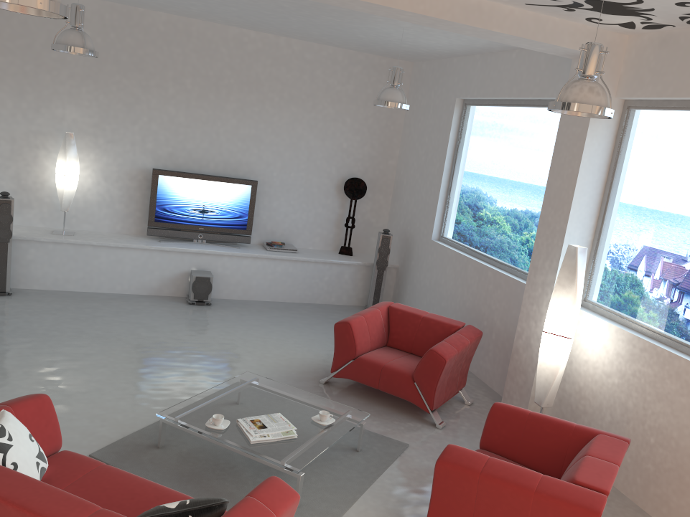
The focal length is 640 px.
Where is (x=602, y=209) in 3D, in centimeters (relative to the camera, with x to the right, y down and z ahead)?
(222, -43, 545)

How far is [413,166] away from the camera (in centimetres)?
889

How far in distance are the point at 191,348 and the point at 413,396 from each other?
7.82ft

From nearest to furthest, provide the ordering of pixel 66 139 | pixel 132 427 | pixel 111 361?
pixel 132 427 → pixel 111 361 → pixel 66 139

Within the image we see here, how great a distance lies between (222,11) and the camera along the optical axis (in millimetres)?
7192

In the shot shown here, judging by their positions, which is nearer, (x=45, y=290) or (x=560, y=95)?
(x=560, y=95)

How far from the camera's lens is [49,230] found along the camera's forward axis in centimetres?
797

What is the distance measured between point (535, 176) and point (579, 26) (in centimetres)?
173

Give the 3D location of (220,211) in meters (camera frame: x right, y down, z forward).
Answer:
(-1.67, -0.63, 8.53)

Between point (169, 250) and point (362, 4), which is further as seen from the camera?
point (169, 250)

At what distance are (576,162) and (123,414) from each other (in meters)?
4.23

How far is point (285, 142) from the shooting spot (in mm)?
8832

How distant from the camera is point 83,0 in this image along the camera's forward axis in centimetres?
767

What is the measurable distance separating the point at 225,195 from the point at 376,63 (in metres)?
2.84

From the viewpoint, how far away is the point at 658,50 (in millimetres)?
4861

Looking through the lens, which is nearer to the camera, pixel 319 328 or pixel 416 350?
pixel 416 350

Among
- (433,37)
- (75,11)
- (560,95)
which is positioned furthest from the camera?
(433,37)

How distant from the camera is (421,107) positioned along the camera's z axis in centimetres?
879

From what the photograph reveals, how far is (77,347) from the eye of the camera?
6150mm

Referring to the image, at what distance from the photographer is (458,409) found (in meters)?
6.00

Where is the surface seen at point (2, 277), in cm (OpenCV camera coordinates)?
(-387, 21, 726)

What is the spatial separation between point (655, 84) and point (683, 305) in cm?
170

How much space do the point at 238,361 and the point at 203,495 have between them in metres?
2.38
